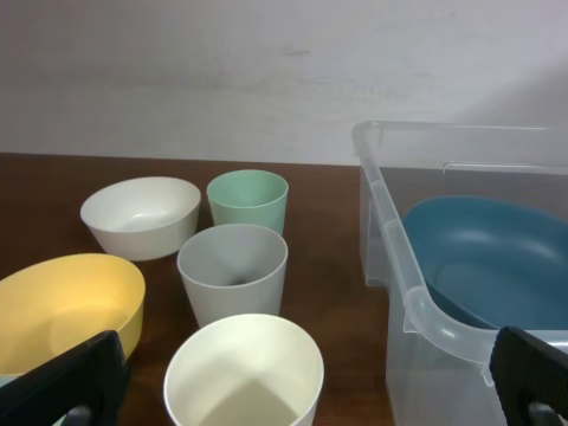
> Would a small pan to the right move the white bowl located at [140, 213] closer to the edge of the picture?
Yes
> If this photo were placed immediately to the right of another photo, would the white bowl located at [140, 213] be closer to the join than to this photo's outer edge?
Yes
